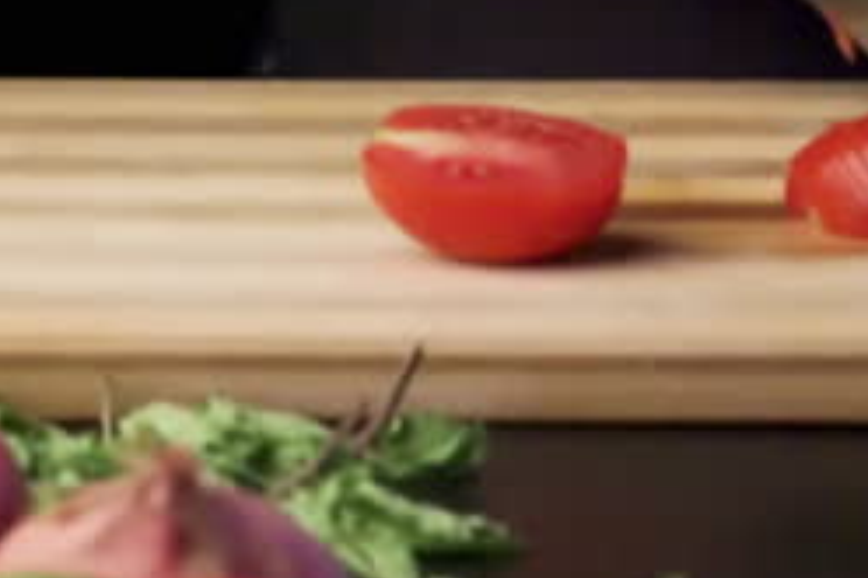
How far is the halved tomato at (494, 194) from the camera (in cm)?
107.2
